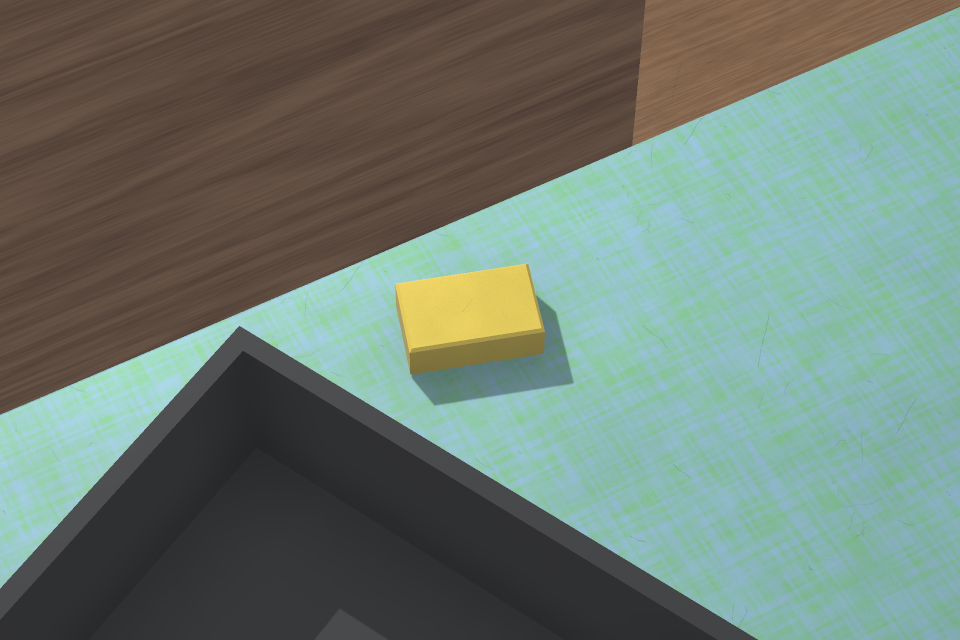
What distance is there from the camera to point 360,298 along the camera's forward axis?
102.6 centimetres

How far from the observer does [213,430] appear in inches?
36.82

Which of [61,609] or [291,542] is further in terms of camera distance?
[291,542]

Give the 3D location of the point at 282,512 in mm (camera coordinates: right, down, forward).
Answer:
(-79, 77, 964)

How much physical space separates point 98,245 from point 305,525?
54.9 centimetres

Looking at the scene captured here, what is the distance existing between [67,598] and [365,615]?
11.7 centimetres

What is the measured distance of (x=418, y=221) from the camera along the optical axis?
5.320 feet

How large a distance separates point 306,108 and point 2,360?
252 millimetres

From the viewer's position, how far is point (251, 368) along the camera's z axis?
92.9cm

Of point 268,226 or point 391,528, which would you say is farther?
point 268,226

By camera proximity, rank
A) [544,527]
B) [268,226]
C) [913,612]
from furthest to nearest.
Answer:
[268,226] → [913,612] → [544,527]

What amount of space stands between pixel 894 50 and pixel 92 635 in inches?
17.88

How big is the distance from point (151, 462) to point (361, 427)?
0.261 ft

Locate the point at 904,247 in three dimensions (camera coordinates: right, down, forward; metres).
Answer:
(0.184, -0.031, 1.043)

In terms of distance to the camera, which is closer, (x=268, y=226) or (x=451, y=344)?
(x=451, y=344)

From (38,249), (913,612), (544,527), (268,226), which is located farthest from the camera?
(268,226)

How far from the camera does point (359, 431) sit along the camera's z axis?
910 millimetres

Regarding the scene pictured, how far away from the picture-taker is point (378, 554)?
95.4 centimetres

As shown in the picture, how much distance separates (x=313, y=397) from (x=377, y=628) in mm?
96

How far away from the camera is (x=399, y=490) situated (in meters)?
0.927

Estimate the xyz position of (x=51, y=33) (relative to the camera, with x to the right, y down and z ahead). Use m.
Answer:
(-0.233, -0.156, 1.306)

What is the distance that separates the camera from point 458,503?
2.962 ft

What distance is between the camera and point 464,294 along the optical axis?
1005mm
